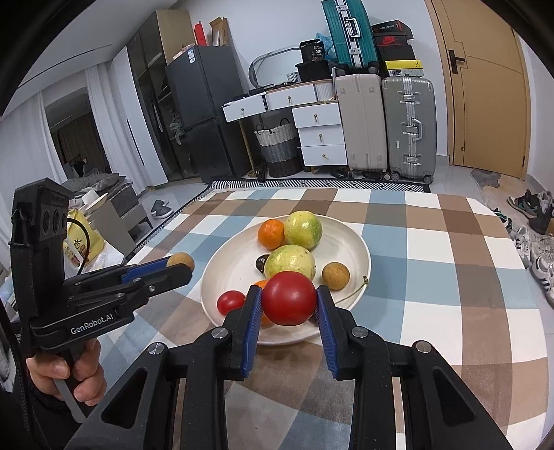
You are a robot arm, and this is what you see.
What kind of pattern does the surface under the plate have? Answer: It has a checked pattern of brown, blue-grey and white blocks.
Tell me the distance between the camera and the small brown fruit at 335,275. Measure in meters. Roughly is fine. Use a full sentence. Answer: The distance from the camera to the small brown fruit at 335,275 is 0.2 m.
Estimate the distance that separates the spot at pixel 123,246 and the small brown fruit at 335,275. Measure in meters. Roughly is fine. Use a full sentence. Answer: The segment joining the spot at pixel 123,246 and the small brown fruit at 335,275 has a length of 1.3 m.
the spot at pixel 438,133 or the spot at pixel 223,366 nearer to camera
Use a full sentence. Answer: Out of the spot at pixel 438,133 and the spot at pixel 223,366, closest to the camera is the spot at pixel 223,366.
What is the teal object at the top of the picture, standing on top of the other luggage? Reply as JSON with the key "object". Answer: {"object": "suitcase"}
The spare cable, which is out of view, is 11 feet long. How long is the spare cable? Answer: The spare cable is 11 feet long.
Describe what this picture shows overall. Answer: A gripper holds a round red item above a large pale plate of mixed fruit on a table with a checked cloth. A hand grips a black handle at the left. Behind the table are suitcases, a white set of drawers, a dark fridge and a wooden door.
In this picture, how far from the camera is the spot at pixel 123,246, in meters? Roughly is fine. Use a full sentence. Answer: The estimated depth of the spot at pixel 123,246 from the camera is 1.1 m.
